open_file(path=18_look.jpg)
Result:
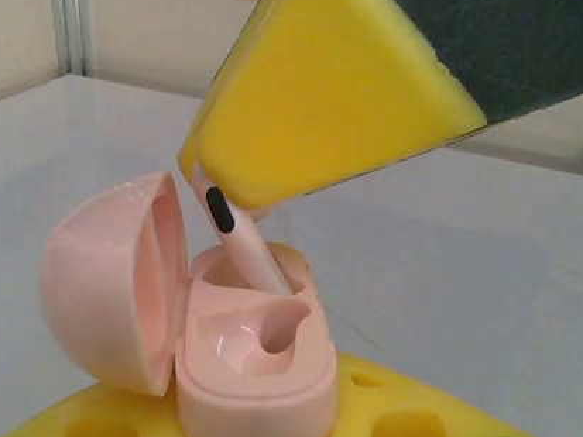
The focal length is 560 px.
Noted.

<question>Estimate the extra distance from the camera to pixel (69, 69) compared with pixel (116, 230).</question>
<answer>0.670 m farther.</answer>
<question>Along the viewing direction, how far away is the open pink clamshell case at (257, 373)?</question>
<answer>Estimated at 0.073 m.</answer>
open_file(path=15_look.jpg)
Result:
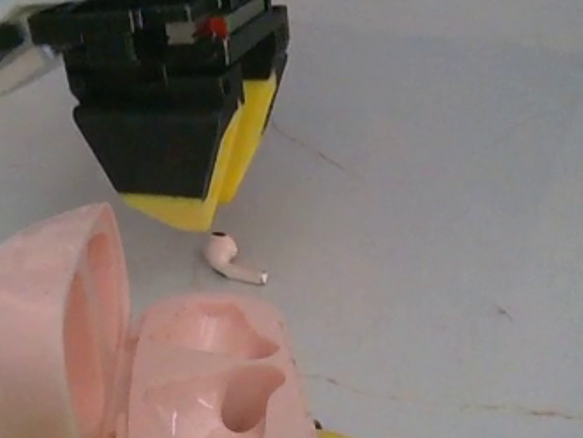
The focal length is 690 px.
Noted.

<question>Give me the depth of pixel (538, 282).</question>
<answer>The depth is 0.305 m.</answer>
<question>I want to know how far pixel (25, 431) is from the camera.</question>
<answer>It's roughly 0.062 m from the lens.</answer>
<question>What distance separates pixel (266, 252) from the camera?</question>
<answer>Somewhere near 0.318 m.</answer>
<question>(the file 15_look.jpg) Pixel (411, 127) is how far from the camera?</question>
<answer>That's 0.387 m.</answer>
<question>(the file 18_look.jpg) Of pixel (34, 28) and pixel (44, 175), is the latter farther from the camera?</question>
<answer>no</answer>
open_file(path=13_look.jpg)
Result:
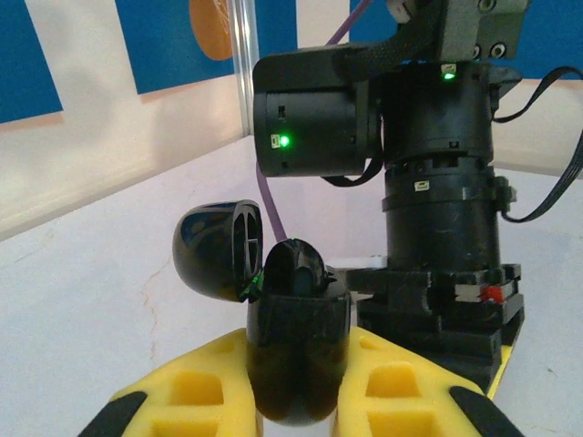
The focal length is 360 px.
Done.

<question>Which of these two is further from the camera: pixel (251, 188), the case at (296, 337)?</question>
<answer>The farther one is pixel (251, 188).</answer>
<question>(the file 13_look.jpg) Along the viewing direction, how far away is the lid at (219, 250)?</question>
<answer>Estimated at 0.065 m.</answer>
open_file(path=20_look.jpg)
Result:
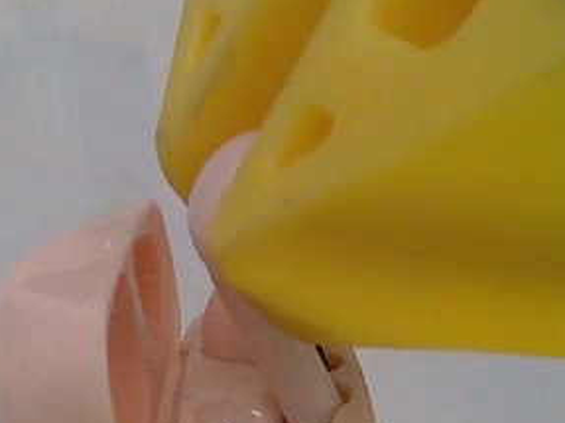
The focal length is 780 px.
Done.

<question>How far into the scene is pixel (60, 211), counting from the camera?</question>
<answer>0.364 m.</answer>
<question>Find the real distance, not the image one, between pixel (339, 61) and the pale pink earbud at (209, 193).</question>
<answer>I'd say 0.017 m.</answer>
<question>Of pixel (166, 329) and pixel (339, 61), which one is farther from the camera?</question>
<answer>I think pixel (166, 329).</answer>
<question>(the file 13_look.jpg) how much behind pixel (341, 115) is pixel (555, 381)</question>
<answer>0.054 m, approximately.</answer>
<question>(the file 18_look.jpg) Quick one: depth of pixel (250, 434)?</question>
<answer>Close to 0.064 m.</answer>
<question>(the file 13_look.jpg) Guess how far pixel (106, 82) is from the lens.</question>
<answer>That's 0.541 m.</answer>
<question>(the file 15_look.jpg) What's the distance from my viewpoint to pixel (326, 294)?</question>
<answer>Around 0.299 m.</answer>
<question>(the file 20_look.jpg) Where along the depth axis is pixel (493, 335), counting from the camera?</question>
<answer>It's roughly 0.055 m from the lens.</answer>
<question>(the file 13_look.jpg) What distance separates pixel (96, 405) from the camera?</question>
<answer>0.237 m, roughly.</answer>
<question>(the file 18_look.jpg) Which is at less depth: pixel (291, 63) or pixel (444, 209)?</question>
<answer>Closer: pixel (291, 63)</answer>
